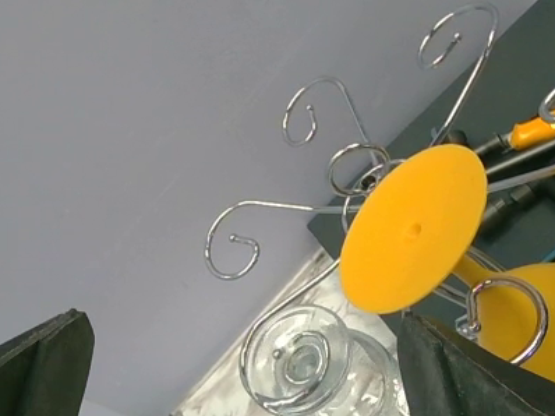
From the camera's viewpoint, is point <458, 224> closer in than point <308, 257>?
Yes.
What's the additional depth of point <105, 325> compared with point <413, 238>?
49.0 cm.
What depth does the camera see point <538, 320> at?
21.0 cm.
